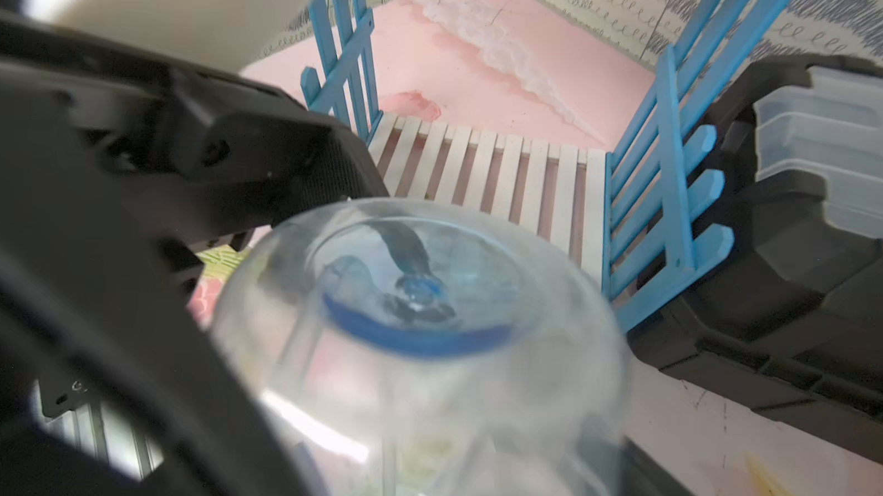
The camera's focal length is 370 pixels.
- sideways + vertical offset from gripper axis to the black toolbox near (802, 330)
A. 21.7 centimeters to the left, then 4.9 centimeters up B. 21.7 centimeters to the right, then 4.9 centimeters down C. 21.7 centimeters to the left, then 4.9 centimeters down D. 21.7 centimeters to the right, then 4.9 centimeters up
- B
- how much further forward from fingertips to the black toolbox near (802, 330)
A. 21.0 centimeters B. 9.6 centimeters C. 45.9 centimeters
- B
